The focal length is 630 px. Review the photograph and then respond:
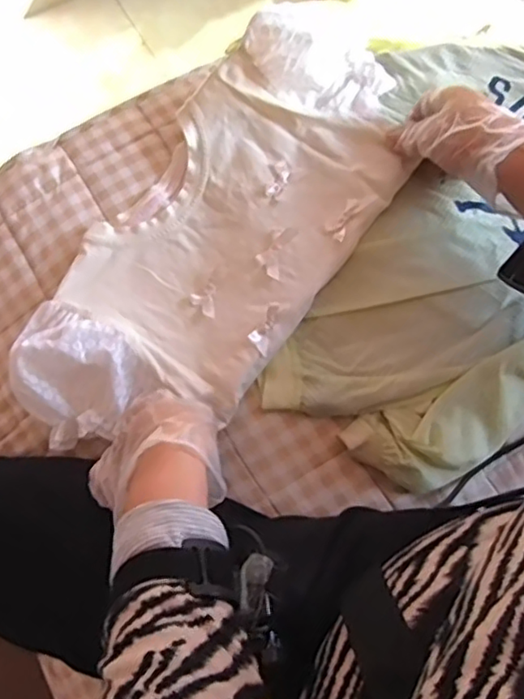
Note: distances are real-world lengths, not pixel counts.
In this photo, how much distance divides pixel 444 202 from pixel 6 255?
1.342 feet

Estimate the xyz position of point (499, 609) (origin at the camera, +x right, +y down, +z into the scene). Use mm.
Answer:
(93, 102, 247)

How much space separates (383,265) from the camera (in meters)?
0.558

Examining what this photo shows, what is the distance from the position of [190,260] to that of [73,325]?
0.118 m

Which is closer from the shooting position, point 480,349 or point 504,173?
point 504,173

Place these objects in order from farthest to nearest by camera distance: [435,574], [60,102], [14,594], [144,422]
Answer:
1. [60,102]
2. [14,594]
3. [144,422]
4. [435,574]

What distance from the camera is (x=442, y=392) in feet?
1.744

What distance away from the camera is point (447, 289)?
55.1 cm

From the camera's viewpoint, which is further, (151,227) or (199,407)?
(151,227)

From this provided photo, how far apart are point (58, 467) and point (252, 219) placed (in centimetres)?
28.4

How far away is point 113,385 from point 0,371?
0.132 meters

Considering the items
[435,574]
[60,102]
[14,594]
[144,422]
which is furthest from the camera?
[60,102]

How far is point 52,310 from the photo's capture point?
549 mm

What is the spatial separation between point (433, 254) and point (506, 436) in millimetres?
171

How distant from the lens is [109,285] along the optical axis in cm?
55.9

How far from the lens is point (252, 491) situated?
529 mm

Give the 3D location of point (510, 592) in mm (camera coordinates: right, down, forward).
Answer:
(98, 96, 251)

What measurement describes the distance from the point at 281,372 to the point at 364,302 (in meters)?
0.095

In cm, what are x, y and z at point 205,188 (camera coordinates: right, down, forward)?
(-5.2, -14.7, 58.1)

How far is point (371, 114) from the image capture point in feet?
1.901

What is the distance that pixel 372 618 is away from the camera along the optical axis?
0.336m

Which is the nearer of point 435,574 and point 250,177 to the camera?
point 435,574

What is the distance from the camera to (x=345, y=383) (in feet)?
1.725
